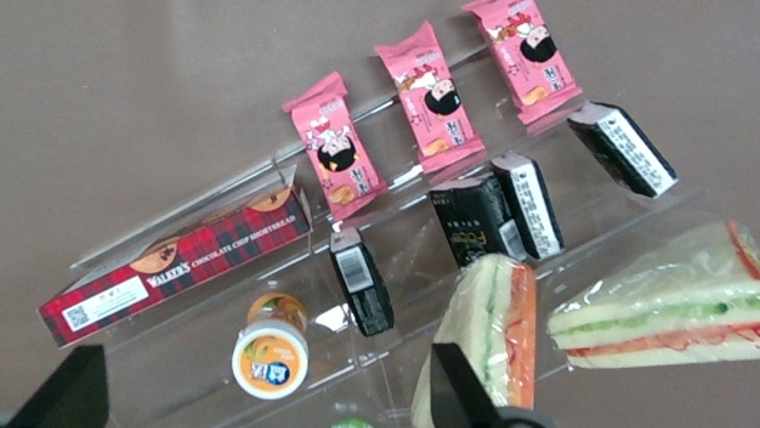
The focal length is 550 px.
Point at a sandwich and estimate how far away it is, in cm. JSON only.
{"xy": [681, 305], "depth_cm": 33.4}
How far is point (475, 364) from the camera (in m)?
0.346
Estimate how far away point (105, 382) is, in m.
0.140
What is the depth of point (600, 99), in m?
0.544
